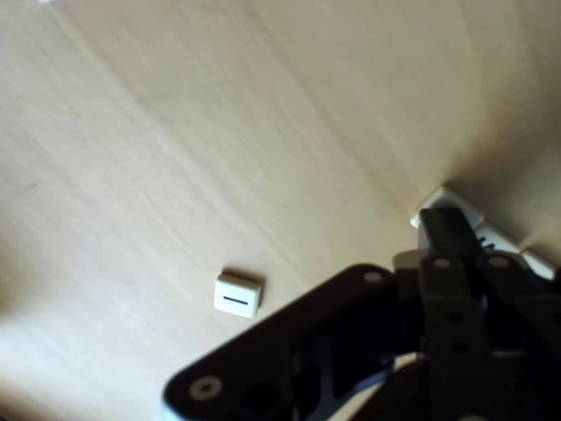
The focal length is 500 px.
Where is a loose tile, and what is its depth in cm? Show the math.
Location: (236, 295)
Opposite edges: (215, 289), (259, 302)
Apparent span = sqrt((259 - 215)**2 + (302 - 289)**2) = 46 px
Actual span ~ 1.9 cm
Distance = focal length * actual span / apparent span = 500 * 1.9 / 46 = 20.7 cm
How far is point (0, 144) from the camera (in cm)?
18.9
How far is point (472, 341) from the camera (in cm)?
9.1
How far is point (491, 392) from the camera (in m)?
0.075
